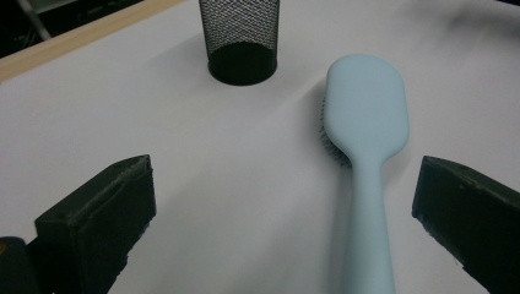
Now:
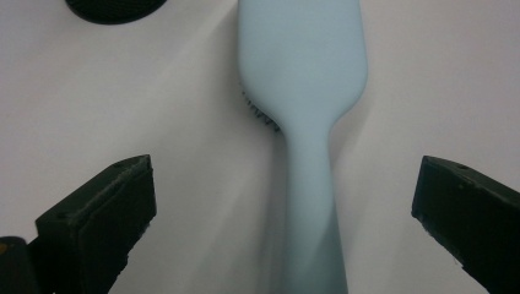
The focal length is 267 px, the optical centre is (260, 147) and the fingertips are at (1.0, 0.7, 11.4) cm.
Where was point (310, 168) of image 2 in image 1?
[369, 185]
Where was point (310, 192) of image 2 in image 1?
[369, 202]
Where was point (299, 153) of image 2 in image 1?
[362, 175]
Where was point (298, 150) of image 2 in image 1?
[362, 173]
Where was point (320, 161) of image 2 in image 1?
[376, 182]
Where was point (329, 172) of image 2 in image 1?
[381, 191]
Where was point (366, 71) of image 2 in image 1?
[408, 130]
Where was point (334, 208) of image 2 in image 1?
[384, 216]
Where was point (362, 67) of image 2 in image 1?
[406, 127]
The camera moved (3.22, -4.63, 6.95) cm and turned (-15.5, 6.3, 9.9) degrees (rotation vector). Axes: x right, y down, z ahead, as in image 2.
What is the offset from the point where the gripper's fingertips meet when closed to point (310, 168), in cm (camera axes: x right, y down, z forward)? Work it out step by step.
Match in image 1: (369, 185)
Lens distortion: small
Corrected for the turn = (369, 185) rotated by (15.5, -6.3, -9.9) degrees = (335, 96)
Disparity in y = 96 − 168 = -72 px
Pixels from centre = 96 − 147 = -51 px
Depth = (focal length × move down − pixels from centre × move ahead) ÷ disparity = (267 × (-4.63) − (-51) × 6.95) ÷ (-72) = (-1236.21 − (-354.45)) ÷ (-72) = -881.76 ÷ (-72) = 12.2 cm
Right of the camera = (x − centre x) × depth ÷ focal length = (310 − 260) × 12.2 ÷ 267 = 2.3 cm
Down from the camera = (y − centre y) × depth ÷ focal length = (168 − 147) × 12.2 ÷ 267 = 1.0 cm
From the fingertips = (right, down, depth) − fingertips = (2.3, 1.0, 12.2) − (1.0, 0.7, 11.4) = (1.3, 0.3, 0.8) cm
Between the fingers? maybe
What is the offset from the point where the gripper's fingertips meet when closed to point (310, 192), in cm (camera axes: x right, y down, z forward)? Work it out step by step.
Match in image 1: (369, 202)
Lens distortion: small
Corrected for the turn = (369, 202) rotated by (15.5, -6.3, -9.9) degrees = (337, 112)
Disparity in y = 112 − 192 = -80 px
Pixels from centre = 112 − 147 = -35 px
Depth = (focal length × move down − pixels from centre × move ahead) ÷ disparity = (267 × (-4.63) − (-35) × 6.95) ÷ (-80) = (-1236.21 − (-243.25)) ÷ (-80) = -992.96 ÷ (-80) = 12.4 cm
Right of the camera = (x − centre x) × depth ÷ focal length = (310 − 260) × 12.4 ÷ 267 = 2.3 cm
Down from the camera = (y − centre y) × depth ÷ focal length = (192 − 147) × 12.4 ÷ 267 = 2.1 cm
From the fingertips = (right, down, depth) − fingertips = (2.3, 2.1, 12.4) − (1.0, 0.7, 11.4) = (1.3, 1.4, 1.0) cm
Between the fingers? maybe
